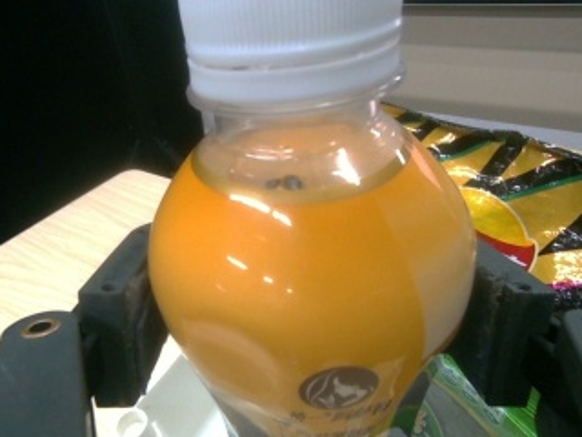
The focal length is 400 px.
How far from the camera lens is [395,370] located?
0.065 metres

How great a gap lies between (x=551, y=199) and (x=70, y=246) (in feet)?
1.550

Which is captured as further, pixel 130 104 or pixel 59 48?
pixel 130 104

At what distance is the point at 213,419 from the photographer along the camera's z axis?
28.2 centimetres

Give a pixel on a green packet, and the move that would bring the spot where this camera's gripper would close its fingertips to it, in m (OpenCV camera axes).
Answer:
(442, 406), offset (0.068, 0.078, 0.069)

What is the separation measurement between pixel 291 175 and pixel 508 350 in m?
0.052

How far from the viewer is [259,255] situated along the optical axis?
6.0 cm

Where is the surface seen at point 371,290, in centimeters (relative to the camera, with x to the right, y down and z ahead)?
(1.2, 1.1, 6.0)

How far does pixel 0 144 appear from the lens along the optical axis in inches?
41.17

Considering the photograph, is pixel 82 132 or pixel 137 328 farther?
pixel 82 132

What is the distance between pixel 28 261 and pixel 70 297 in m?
0.100

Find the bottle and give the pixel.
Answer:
(311, 274)

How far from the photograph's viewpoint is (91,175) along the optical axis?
4.364 feet

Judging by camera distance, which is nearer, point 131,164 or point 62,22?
point 62,22

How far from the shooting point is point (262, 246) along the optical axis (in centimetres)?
6.0

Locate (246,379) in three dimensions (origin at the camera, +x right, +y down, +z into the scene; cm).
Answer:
(-0.7, 2.6, 6.4)

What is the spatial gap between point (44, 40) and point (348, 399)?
4.444 ft

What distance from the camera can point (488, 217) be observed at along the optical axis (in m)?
0.181

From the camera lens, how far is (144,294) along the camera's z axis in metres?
0.074
